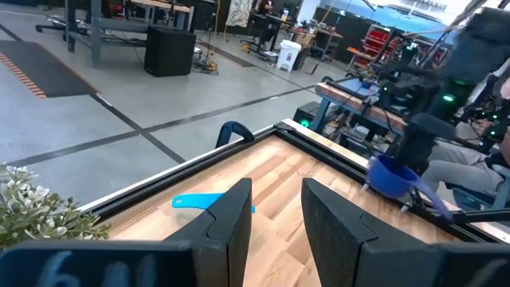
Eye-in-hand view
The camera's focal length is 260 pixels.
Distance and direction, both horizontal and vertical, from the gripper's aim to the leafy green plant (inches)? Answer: left 5.4 in; down 1.3 in
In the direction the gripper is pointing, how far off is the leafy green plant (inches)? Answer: 1.1 in
